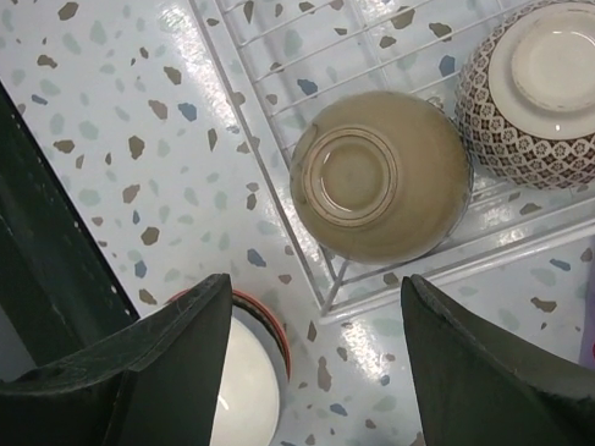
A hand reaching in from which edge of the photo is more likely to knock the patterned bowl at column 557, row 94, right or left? Right.
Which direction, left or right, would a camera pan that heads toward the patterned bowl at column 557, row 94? Right.
